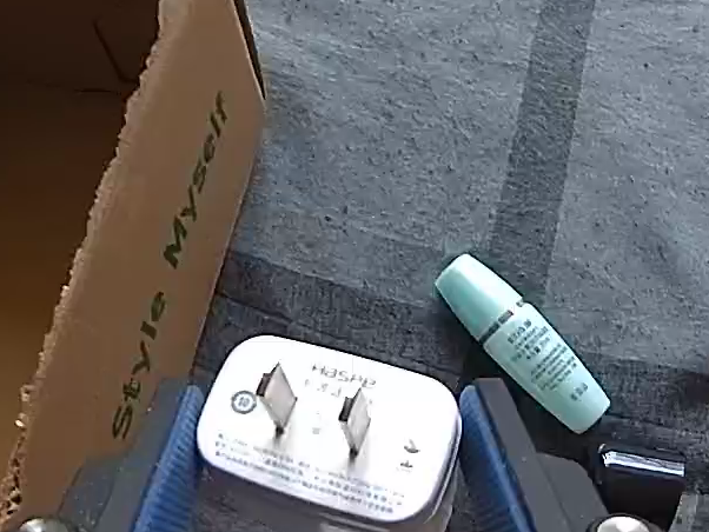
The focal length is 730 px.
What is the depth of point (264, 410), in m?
0.107
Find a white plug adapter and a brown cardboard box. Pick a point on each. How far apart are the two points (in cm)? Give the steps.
White plug adapter: pixel (337, 449), depth ≈ 10.3 cm
Brown cardboard box: pixel (4, 134), depth ≈ 34.3 cm
Offset in the image plane ≈ 18.5 cm
Depth offset = 34.3 − 10.3 = 24.0 cm
Total distance = √(offset in the image plane² + depth offset²) = √(18.5² + 24.0²) = 30.3 cm
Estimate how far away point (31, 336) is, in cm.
30.4
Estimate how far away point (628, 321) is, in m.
0.293
